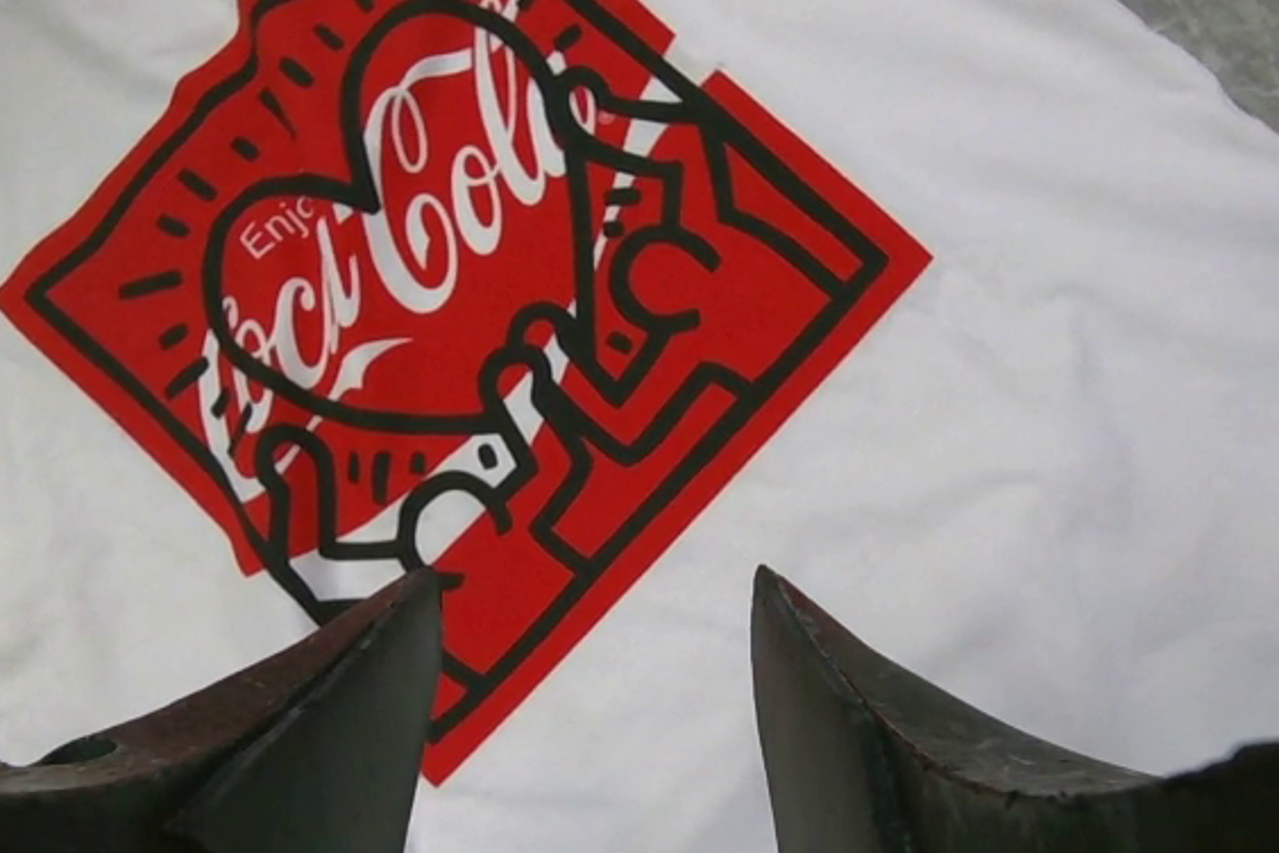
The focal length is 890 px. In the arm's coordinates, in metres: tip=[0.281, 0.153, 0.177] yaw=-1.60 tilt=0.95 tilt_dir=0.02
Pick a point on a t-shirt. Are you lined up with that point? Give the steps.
T-shirt: pixel (597, 280)
Where the gripper would land if it went straight down: (644, 570)
Gap right in the image: about -0.017 m
Gap up in the image: about 0.104 m
Image right, in the arm's axes = (cos(yaw), sin(yaw)) = (cos(-1.60), sin(-1.60)) = (-0.029, -1.000)
Image up, in the arm's axes = (-sin(yaw), cos(yaw)) = (1.000, -0.029)
Move = gap right * image right + gap up * image up = -0.017 * (-0.029, -1.000) + 0.104 * (1.000, -0.029) = (0.104, 0.014) m
Target = tip + move = (0.281, 0.153) + (0.104, 0.014) = (0.385, 0.167) m
Length of the move = sqrt(0.104^2 + 0.014^2) = 0.105 m
Lined up (within 0.02 m)? 0.105 >= 0.02, so no
